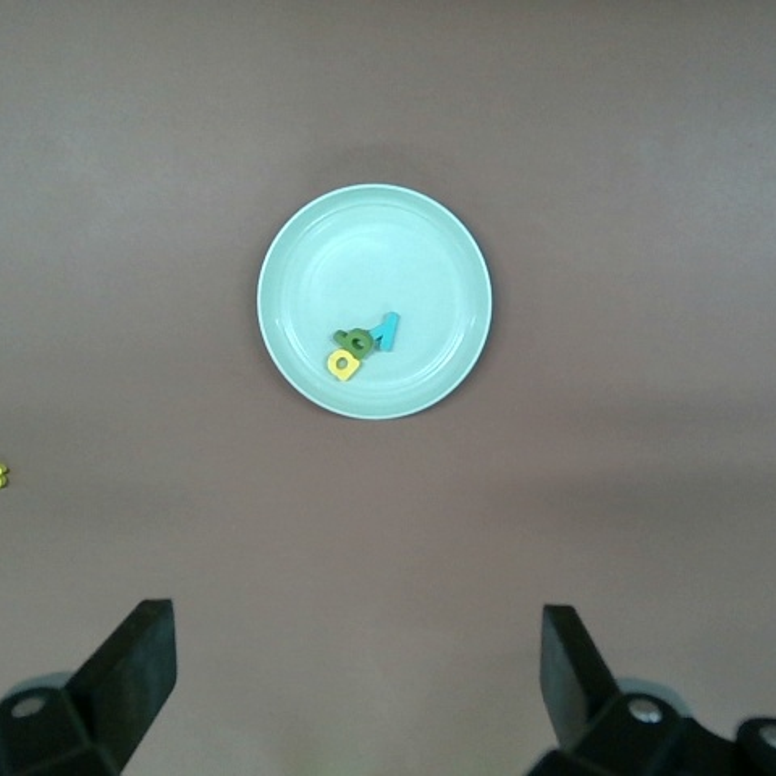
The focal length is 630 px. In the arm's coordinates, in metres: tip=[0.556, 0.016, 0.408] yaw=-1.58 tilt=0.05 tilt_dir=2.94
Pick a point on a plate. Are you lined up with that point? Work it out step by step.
Plate: pixel (371, 251)
Going straight down, the gripper lands at: (393, 381)
Gap right in the image: about -0.018 m
Gap up in the image: about 0.114 m
Image right, in the arm's axes = (cos(yaw), sin(yaw)) = (cos(-1.58), sin(-1.58)) = (-0.009, -1.000)
Image up, in the arm's axes = (-sin(yaw), cos(yaw)) = (1.000, -0.009)
Move = gap right * image right + gap up * image up = -0.018 * (-0.009, -1.000) + 0.114 * (1.000, -0.009) = (0.114, 0.017) m
Target = tip + move = (0.556, 0.016) + (0.114, 0.017) = (0.670, 0.033) m
Distance to move = sqrt(0.114^2 + 0.017^2) = 0.115 m
Lined up (within 0.02 m)? 0.115 >= 0.02, so no
